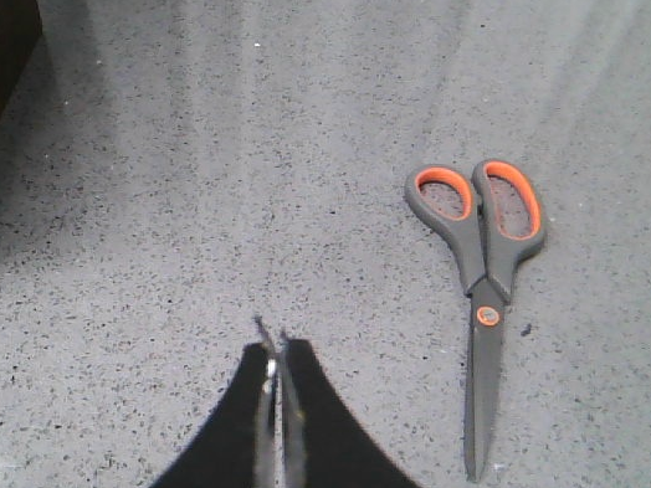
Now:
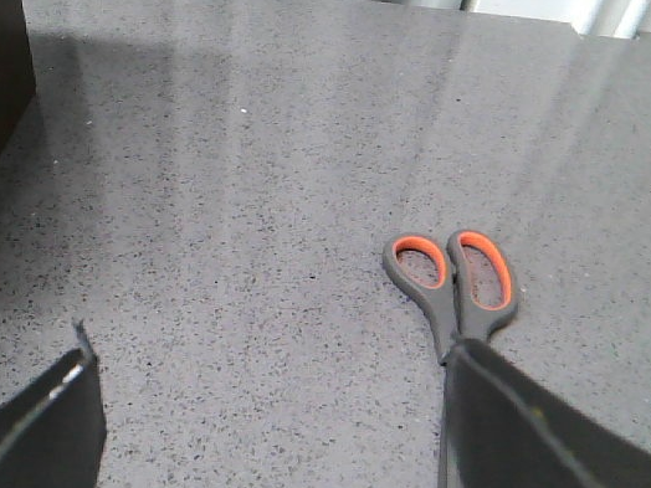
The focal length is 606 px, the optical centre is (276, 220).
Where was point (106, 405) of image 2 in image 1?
[128, 342]
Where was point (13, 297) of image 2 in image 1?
[30, 238]
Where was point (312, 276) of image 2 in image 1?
[332, 211]
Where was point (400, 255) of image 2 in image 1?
[423, 187]
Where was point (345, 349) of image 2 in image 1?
[368, 283]
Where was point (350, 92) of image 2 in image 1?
[368, 21]
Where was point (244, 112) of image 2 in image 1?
[257, 46]
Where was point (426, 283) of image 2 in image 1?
[451, 215]
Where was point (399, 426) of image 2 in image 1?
[424, 357]
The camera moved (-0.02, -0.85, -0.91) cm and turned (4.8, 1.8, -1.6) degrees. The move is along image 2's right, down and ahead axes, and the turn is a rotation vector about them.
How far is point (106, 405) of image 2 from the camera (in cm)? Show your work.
Same point in image 1: (128, 342)
Lens distortion: small
Without the rotation = (128, 342) rotated by (-4.8, -1.8, 1.6) degrees = (100, 393)
Shift in y = 393 - 405 = -12 px
Pixels from centre = 393 - 220 = 173 px
Depth = (focal length * move down - pixels from centre * move ahead) / shift = (606 * (-0.85) - 173 * (-0.91)) / (-12) = (-515.1 - (-157.43)) / (-12) = -357.67 / (-12) = 29.8 cm
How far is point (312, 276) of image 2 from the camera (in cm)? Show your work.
Same point in image 1: (332, 211)
Lens distortion: small
Without the rotation = (332, 211) rotated by (-4.8, -1.8, 1.6) degrees = (312, 263)
Shift in y = 263 - 276 = -13 px
Pixels from centre = 263 - 220 = 43 px
Depth = (focal length * move down - pixels from centre * move ahead) / shift = (606 * (-0.85) - 43 * (-0.91)) / (-13) = (-515.1 - (-39.13)) / (-13) = -475.97 / (-13) = 36.6 cm
